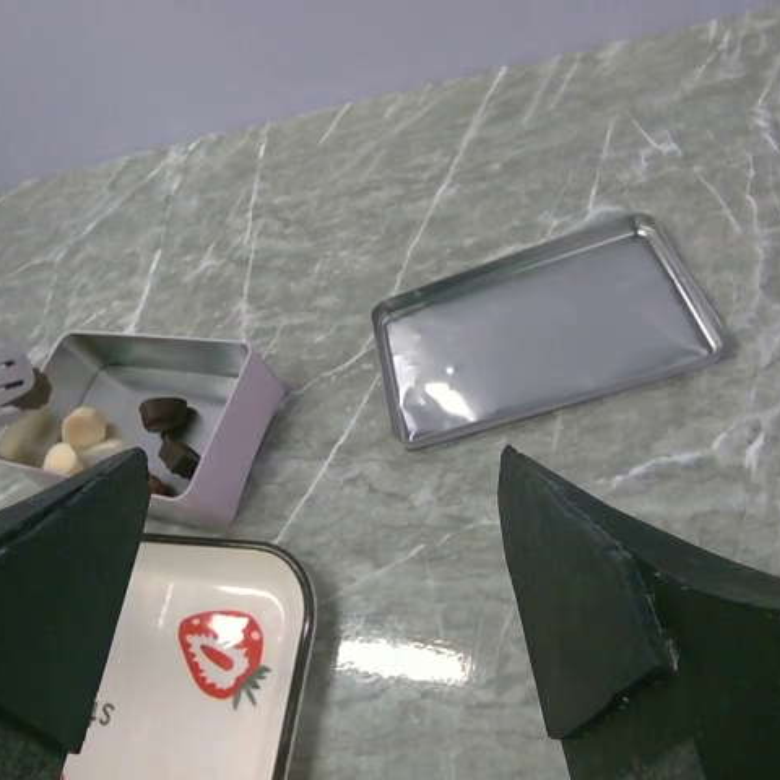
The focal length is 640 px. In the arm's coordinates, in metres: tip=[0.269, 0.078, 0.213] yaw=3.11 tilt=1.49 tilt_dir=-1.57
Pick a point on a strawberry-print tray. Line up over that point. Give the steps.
Strawberry-print tray: at (202, 686)
Where the gripper would land: (502, 653)
Gap right in the picture ~ -0.165 m
Gap up in the picture ~ -0.006 m
Picture right, in the arm's axes = (cos(yaw), sin(yaw)) = (cos(3.11), sin(3.11)) = (-1.000, 0.032)
Picture up, in the arm's axes = (-sin(yaw), cos(yaw)) = (-0.032, -1.000)
Move = gap right * picture right + gap up * picture up = -0.165 * (-1.000, 0.032) + (-0.006) * (-0.032, -1.000) = (0.165, 0.001) m
Target = tip + move = (0.269, 0.078) + (0.165, 0.001) = (0.434, 0.079) m
Distance to move = sqrt(0.165**2 + 0.001**2) = 0.165 m
Lined up before moving (within 0.02 m)? 0.165 >= 0.02, so no
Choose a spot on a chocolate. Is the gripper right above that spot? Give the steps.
Chocolate: at (164, 415)
Where the gripper would land: (502, 653)
Gap right in the picture ~ -0.209 m
Gap up in the picture ~ 0.170 m
Picture right, in the arm's axes = (cos(yaw), sin(yaw)) = (cos(3.11), sin(3.11)) = (-1.000, 0.032)
Picture up, in the arm's axes = (-sin(yaw), cos(yaw)) = (-0.032, -1.000)
Move = gap right * picture right + gap up * picture up = -0.209 * (-1.000, 0.032) + 0.170 * (-0.032, -1.000) = (0.204, -0.177) m
Target = tip + move = (0.269, 0.078) + (0.204, -0.177) = (0.473, -0.099) m
Distance to move = sqrt(0.204**2 + (-0.177)**2) = 0.270 m
Lined up (within 0.02 m)? 0.270 >= 0.02, so no
